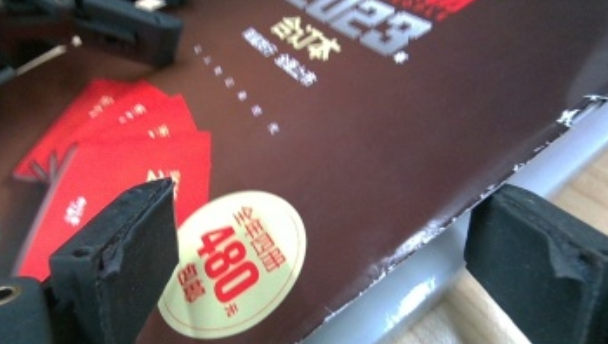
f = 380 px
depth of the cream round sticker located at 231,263 about 10.7 cm
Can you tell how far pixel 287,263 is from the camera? about 10.3 cm
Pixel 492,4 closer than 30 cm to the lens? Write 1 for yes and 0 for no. 1
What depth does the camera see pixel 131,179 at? about 12.7 cm
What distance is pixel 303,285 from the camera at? about 9.8 cm
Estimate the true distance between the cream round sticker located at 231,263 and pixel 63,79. about 15.1 cm
